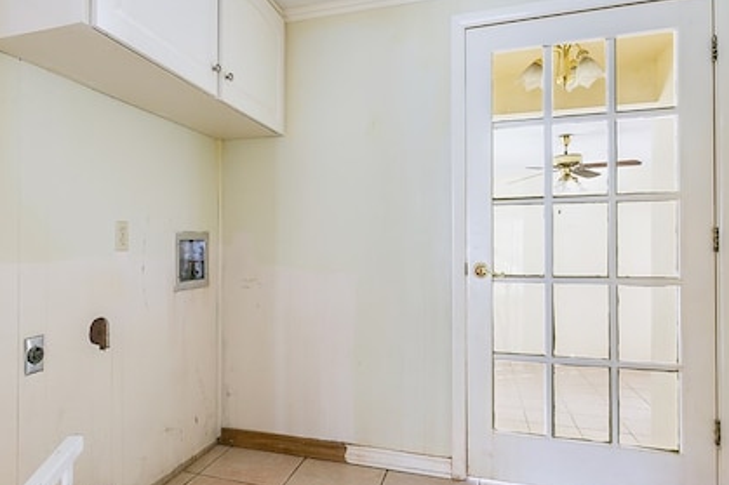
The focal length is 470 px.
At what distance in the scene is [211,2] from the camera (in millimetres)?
1696

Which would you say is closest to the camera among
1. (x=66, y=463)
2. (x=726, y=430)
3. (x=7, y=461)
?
(x=66, y=463)

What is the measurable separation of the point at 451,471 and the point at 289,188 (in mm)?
1524

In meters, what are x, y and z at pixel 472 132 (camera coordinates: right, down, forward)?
(0.46, -0.49, 2.20)

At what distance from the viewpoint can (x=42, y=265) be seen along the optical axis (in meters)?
1.40

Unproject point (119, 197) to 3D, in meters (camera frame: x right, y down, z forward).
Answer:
(-0.96, -0.18, 1.72)

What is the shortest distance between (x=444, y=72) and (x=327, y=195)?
0.78 m

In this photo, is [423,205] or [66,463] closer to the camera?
[66,463]

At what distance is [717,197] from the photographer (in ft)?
6.66

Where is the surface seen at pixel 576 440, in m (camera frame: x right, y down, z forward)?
(0.87, 0.83, 2.12)

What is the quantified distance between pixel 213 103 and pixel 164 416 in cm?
136

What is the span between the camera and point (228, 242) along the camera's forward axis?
7.99 ft

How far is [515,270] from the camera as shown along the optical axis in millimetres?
2197

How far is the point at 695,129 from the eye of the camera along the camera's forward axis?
2.05 m

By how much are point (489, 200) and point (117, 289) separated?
1610 mm

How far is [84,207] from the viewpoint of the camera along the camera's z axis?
1554mm

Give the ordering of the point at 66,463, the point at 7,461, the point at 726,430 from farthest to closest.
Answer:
the point at 726,430, the point at 7,461, the point at 66,463

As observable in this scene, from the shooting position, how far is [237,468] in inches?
85.2

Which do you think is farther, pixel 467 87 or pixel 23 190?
pixel 467 87

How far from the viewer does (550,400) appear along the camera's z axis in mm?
2154

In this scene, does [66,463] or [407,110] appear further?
[407,110]

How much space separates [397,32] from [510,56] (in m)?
0.52

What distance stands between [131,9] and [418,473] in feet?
7.12
